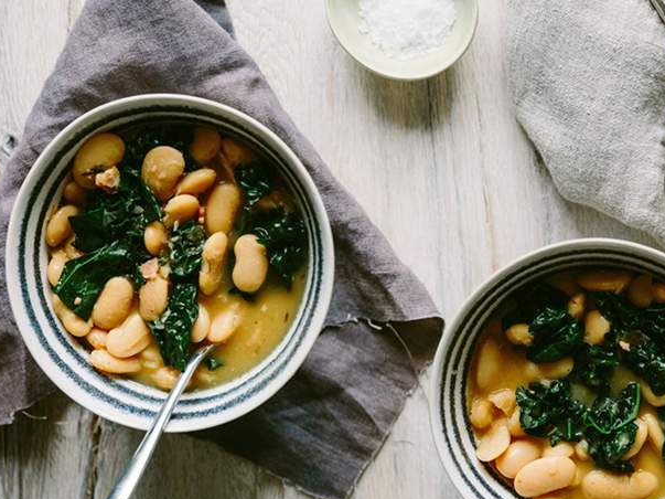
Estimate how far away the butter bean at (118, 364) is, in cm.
68.9
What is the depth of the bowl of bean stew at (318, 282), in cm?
69.4
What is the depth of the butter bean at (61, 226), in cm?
69.3
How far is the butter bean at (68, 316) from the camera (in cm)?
69.4
